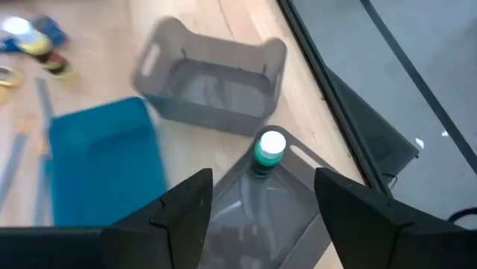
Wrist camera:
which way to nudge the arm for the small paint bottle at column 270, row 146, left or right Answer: right
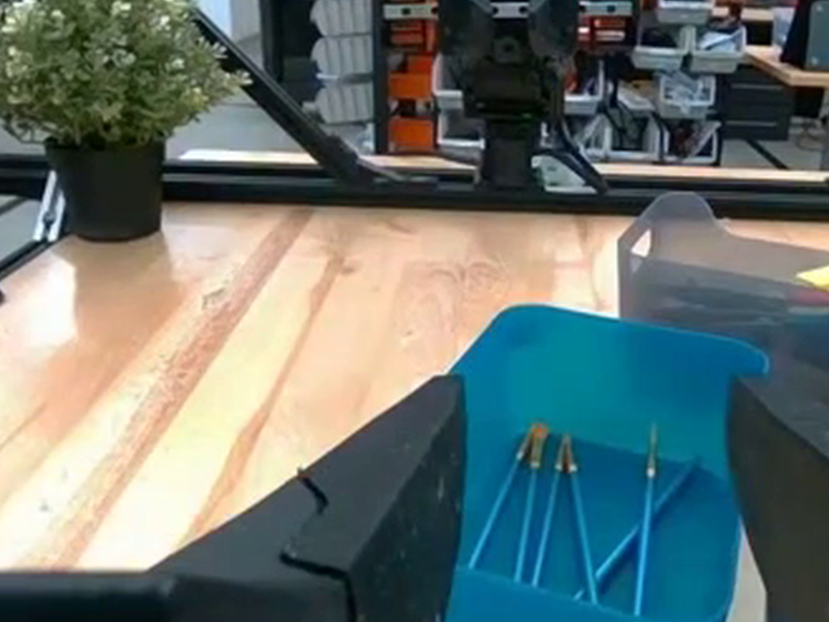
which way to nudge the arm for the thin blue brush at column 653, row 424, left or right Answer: right
